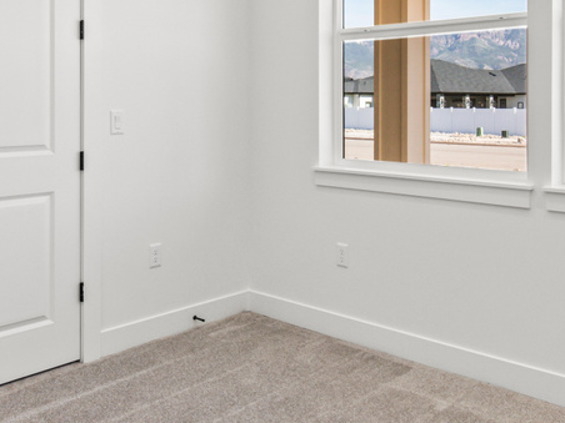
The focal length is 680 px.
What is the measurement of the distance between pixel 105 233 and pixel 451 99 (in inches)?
69.4

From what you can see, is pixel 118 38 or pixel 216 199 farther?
pixel 216 199

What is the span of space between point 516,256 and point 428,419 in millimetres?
764

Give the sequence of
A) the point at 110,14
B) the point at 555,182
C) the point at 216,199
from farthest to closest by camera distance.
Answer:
1. the point at 216,199
2. the point at 110,14
3. the point at 555,182

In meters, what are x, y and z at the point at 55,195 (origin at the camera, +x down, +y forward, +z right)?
(-0.08, 3.10, -1.01)

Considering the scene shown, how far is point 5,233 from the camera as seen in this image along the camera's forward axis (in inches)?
117

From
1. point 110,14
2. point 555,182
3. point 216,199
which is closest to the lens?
point 555,182

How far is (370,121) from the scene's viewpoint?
3.47m

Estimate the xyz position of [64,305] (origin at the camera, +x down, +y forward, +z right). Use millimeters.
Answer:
(416, 3200, -984)

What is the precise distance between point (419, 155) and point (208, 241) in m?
1.27

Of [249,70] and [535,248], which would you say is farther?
[249,70]

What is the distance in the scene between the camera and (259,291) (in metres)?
3.99

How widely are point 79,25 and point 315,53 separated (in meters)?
1.17

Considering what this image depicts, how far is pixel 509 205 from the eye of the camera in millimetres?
2833

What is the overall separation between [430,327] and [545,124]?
108cm

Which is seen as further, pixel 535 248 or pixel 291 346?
pixel 291 346

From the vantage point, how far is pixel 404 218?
10.6 ft

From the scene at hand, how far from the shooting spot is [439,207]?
3.10 m

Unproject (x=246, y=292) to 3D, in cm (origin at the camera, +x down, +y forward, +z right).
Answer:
(46, 402, -20)

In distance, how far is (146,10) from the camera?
3331 millimetres

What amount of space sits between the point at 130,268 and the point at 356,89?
1462mm

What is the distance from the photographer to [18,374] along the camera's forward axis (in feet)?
10.1

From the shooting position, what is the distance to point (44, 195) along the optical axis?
3067mm
